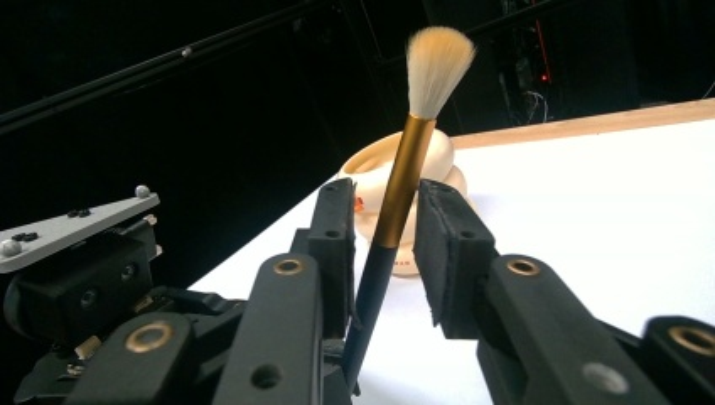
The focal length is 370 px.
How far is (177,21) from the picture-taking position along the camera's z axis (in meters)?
1.000

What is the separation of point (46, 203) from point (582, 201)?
1024 mm

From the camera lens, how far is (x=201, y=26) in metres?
1.044

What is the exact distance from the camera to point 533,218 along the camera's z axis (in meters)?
0.302

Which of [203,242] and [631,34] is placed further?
[631,34]

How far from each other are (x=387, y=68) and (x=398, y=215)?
1.379 meters

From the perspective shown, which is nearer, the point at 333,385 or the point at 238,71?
the point at 333,385

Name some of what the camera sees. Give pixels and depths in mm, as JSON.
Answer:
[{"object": "makeup brush", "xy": [397, 203], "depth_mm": 93}]

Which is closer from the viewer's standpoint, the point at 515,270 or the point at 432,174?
the point at 515,270

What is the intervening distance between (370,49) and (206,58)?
58.9 cm

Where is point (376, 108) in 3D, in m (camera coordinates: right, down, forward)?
(0.075, -0.348, 1.368)

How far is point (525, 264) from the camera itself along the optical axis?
0.069m

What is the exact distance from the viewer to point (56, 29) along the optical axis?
82.9 cm

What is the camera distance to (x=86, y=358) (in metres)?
0.149

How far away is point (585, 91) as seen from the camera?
155.4 centimetres

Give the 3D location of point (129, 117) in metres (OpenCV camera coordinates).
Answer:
(-0.578, -0.215, 0.924)

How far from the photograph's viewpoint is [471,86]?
146.1 centimetres

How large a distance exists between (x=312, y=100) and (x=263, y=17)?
0.305 m
